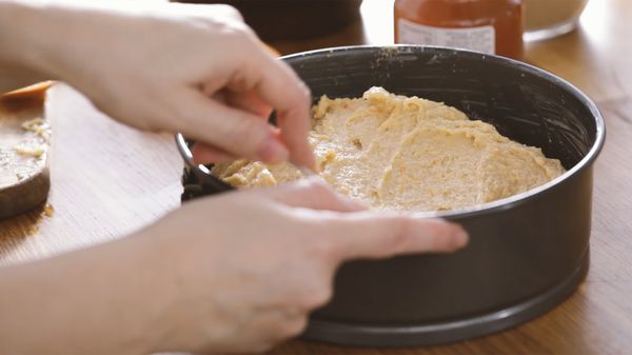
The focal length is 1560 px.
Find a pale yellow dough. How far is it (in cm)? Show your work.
Position in the image: (406, 154)
Opposite edges: (216, 166), (564, 170)
Apparent span = sqrt((564 - 216)^2 + (170 - 166)^2) = 348 px
True span ≈ 20.2 cm
Distance = focal length * true span / apparent span = 1560 * 20.2 / 348 = 90.6 cm
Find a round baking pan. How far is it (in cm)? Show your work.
Position in the image: (499, 232)
Opposite edges: (433, 342), (496, 58)
Apparent span = sqrt((496 - 433)^2 + (342 - 58)^2) = 291 px
True span ≈ 15.2 cm
Distance = focal length * true span / apparent span = 1560 * 15.2 / 291 = 81.5 cm
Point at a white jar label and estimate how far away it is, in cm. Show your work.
Position in the image: (448, 36)
Opposite edges: (398, 31), (495, 41)
Apparent span = sqrt((495 - 398)^2 + (41 - 31)^2) = 98 px
True span ≈ 6.7 cm
Distance = focal length * true span / apparent span = 1560 * 6.7 / 98 = 106.7 cm
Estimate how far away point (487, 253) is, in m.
0.781
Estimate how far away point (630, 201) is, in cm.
93.6
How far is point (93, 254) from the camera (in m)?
0.715
